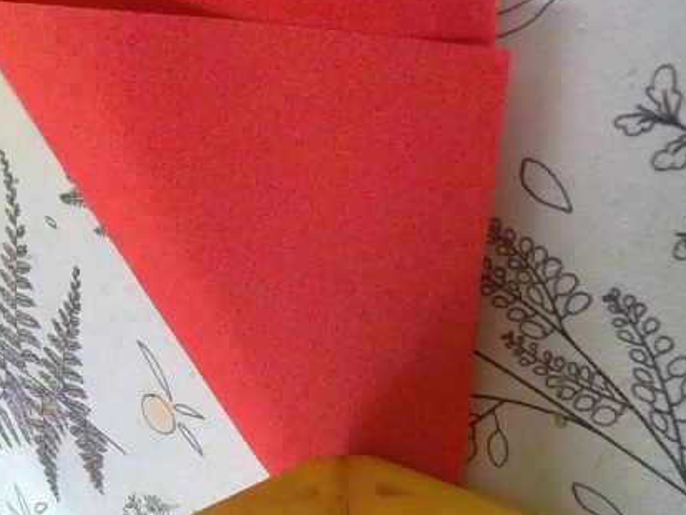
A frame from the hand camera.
Operator: Is the spot at column 63, row 442 or the spot at column 303, row 469 the nearer one?
Robot: The spot at column 303, row 469.
Operator: how far is the spot at column 505, row 442 from the spot at column 436, row 170 in real life
(Unit: centimeters)
Robot: 3.4cm.
Operator: For this image, determine the depth of the spot at column 426, row 386. (Unit: centimeters)
Robot: 8.1cm.
